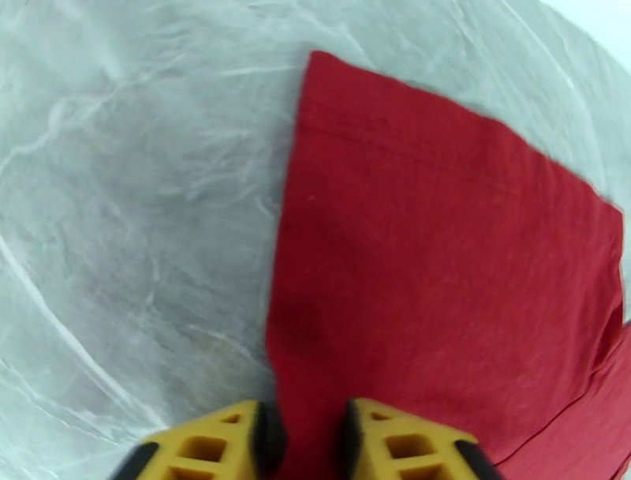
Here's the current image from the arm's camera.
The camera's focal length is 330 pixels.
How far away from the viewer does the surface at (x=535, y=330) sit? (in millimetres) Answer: approx. 111 mm
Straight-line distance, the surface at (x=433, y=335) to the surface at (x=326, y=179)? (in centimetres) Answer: approx. 6.1 cm
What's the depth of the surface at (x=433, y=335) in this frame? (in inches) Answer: approx. 4.0 in
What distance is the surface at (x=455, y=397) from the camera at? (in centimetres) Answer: approx. 10.4 cm
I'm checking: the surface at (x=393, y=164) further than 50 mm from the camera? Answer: yep
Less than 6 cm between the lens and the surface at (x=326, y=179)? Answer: nope
